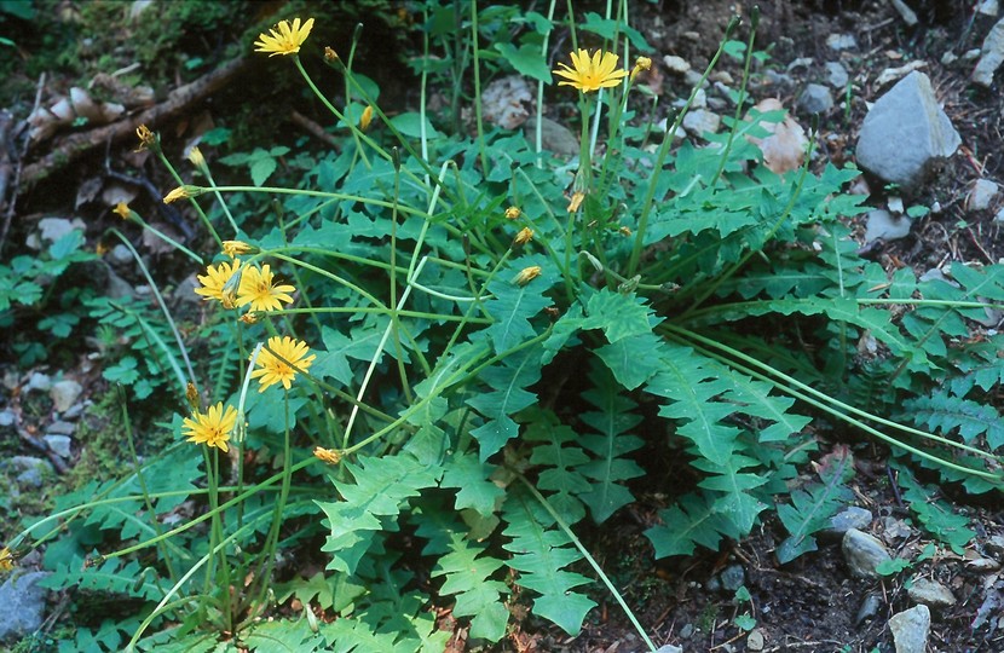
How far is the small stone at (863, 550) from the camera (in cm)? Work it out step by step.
Edge pixels: (842, 536), (878, 568)
Real size: about 12.2 cm
Apparent size = sqrt((878 - 842)^2 + (568 - 536)^2) = 48 px
Focal length: about 900 px
Distance from the camera = focal length * real size / apparent size = 900 * 12.2 / 48 = 228.8 cm
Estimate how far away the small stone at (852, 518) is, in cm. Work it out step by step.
Edge pixels: (827, 526), (872, 517)
Real size: about 12.3 cm
Apparent size = sqrt((872 - 827)^2 + (526 - 517)^2) = 46 px
Distance from the camera = focal length * real size / apparent size = 900 * 12.3 / 46 = 240.7 cm
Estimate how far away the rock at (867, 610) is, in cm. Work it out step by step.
Edge pixels: (876, 593), (859, 623)
Real size: about 8.6 cm
Apparent size = sqrt((876 - 859)^2 + (623 - 593)^2) = 34 px
Distance from the camera = focal length * real size / apparent size = 900 * 8.6 / 34 = 227.6 cm
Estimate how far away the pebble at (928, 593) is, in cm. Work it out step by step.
Edge pixels: (907, 586), (956, 601)
Real size: about 12.4 cm
Apparent size = sqrt((956 - 907)^2 + (601 - 586)^2) = 51 px
Distance from the camera = focal length * real size / apparent size = 900 * 12.4 / 51 = 218.8 cm
